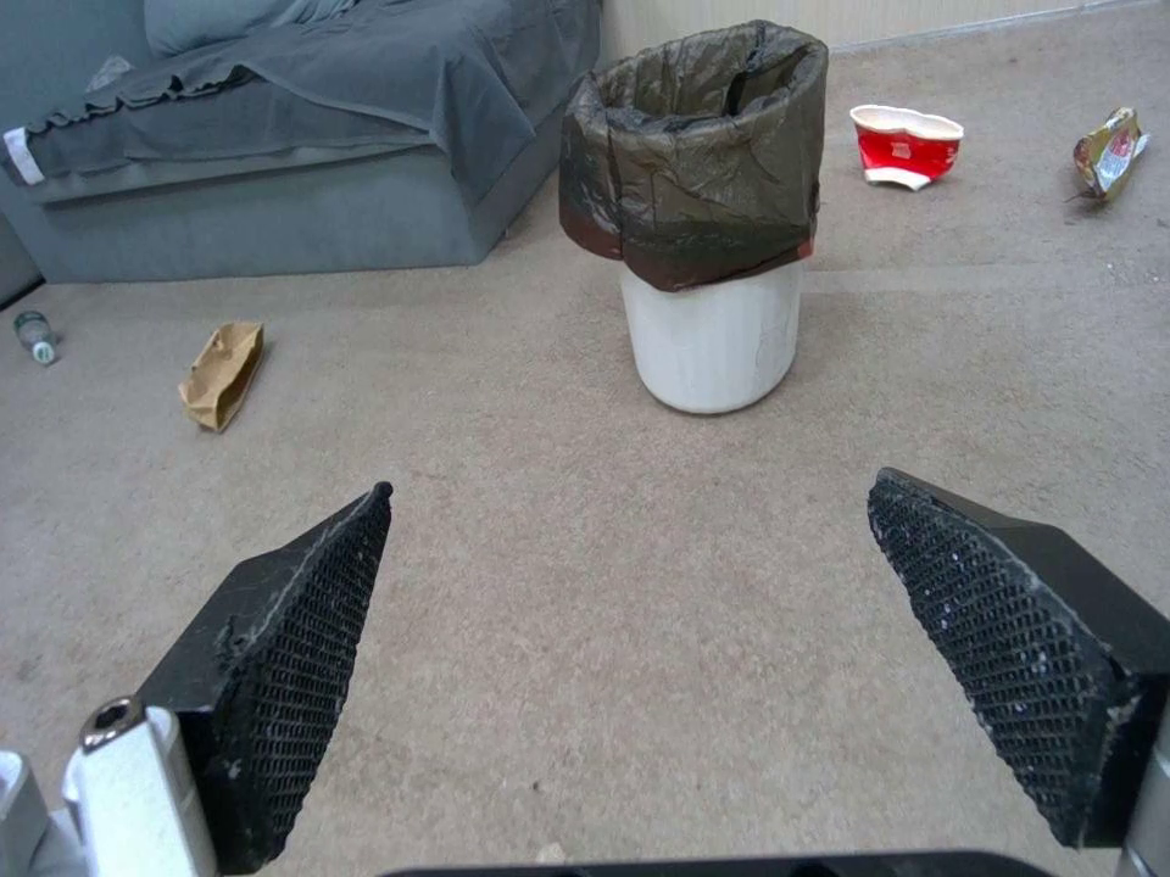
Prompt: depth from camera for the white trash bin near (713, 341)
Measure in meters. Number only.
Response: 0.661

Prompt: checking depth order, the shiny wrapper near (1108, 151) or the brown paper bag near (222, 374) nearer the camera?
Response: shiny wrapper

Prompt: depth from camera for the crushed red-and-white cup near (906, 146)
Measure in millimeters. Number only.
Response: 939

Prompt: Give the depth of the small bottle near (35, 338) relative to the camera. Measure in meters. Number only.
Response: 1.304

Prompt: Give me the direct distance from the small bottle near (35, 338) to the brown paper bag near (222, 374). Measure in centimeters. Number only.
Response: 68.0

